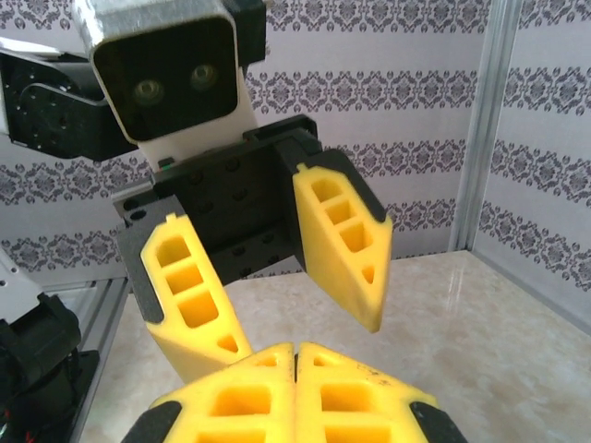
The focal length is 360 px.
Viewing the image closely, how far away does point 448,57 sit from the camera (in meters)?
0.69

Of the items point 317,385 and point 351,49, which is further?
point 351,49

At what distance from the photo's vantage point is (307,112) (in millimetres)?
673

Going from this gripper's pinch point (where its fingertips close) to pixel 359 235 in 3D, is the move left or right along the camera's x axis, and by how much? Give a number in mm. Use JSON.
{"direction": "right", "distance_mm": 23}

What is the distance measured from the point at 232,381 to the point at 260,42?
0.11 meters

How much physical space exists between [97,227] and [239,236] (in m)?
0.60

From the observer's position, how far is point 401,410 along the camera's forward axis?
61mm

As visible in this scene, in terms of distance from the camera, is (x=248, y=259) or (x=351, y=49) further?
(x=351, y=49)

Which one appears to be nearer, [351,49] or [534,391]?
[534,391]

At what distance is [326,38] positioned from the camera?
0.63 m

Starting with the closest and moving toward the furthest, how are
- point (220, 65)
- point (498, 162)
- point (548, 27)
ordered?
point (220, 65)
point (548, 27)
point (498, 162)

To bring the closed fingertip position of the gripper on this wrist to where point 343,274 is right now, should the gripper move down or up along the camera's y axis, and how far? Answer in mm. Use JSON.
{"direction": "up", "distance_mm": 18}

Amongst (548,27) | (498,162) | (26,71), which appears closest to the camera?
(26,71)

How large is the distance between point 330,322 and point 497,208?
17.77 inches

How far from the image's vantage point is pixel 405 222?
2.684 ft

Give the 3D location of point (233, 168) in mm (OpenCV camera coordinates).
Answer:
(-26, -24, 154)

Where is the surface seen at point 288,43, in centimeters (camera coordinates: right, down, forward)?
(-1.2, -31.2, 62.0)

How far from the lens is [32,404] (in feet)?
1.24

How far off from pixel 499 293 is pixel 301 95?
0.51m

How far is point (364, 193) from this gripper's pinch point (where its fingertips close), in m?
0.07

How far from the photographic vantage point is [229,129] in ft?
0.55

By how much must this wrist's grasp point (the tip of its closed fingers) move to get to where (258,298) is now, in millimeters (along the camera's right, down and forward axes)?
(-68, 95, 554)

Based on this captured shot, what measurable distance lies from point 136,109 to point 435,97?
719mm

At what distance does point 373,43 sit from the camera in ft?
2.14

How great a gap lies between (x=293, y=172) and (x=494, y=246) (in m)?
0.77

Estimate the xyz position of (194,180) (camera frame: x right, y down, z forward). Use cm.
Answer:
(-4.2, -1.8, 14.9)

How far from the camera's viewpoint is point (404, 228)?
0.82 m
